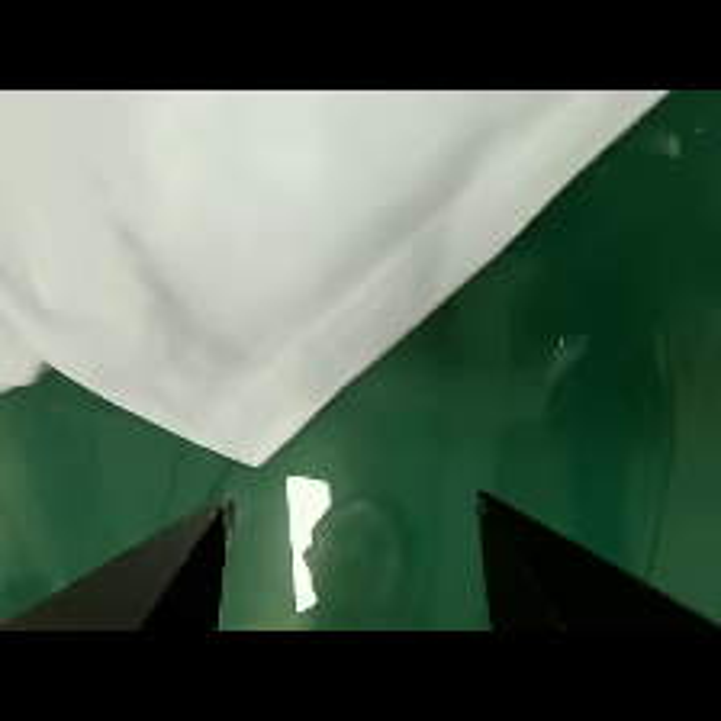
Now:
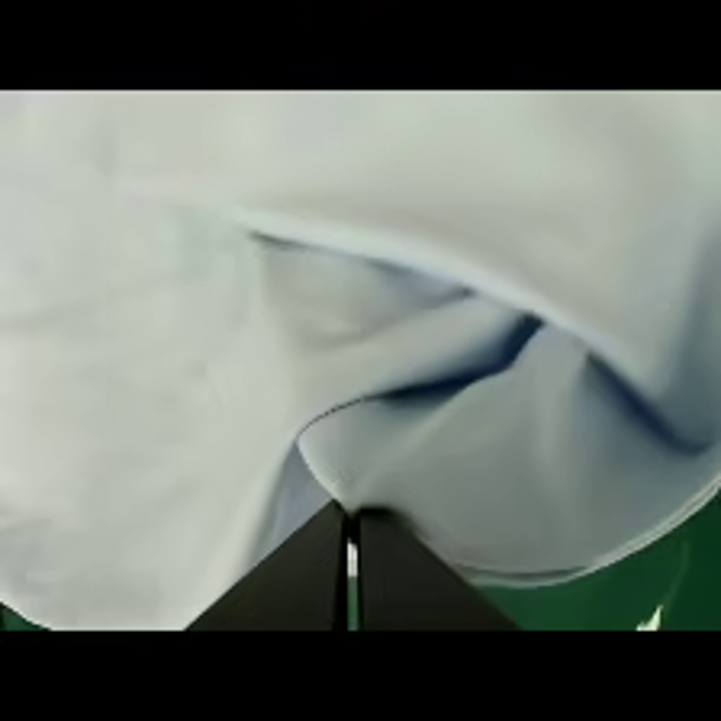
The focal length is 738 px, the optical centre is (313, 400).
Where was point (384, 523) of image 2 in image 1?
on the gripper
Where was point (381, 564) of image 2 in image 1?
on the gripper
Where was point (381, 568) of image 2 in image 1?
on the gripper
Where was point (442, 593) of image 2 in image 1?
on the gripper
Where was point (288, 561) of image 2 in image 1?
on the gripper
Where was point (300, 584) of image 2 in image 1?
on the gripper
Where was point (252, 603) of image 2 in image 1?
on the gripper
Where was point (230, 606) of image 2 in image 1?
on the gripper
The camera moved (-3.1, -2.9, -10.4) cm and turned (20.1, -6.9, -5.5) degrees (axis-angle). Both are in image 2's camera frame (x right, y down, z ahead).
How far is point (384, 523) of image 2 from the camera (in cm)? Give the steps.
Match in image 1: it moves with the camera, so can't triangulate
Estimated depth ~ 14.9 cm
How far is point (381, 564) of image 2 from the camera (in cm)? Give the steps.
Match in image 1: it moves with the camera, so can't triangulate
Estimated depth ~ 12.9 cm
